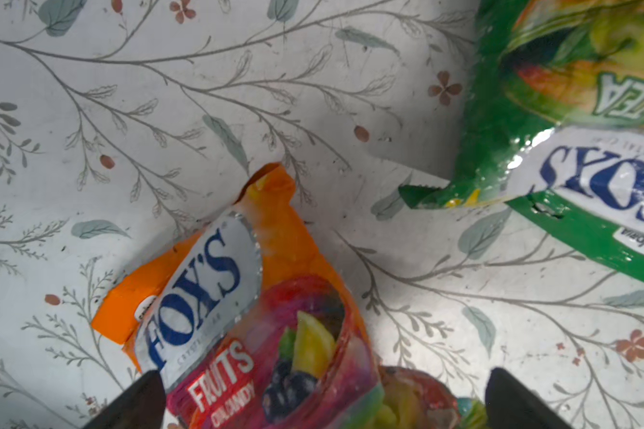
My fingers vs the green packet @ (627, 94): how far apart, left to right? Reply in plain English.
That's 8.8 centimeters to the right.

Is the green packet @ (627, 94) beyond where the jaws end up after a 2 centimeters advance along their pointing direction? Write 1 for yes and 0 for no.
1

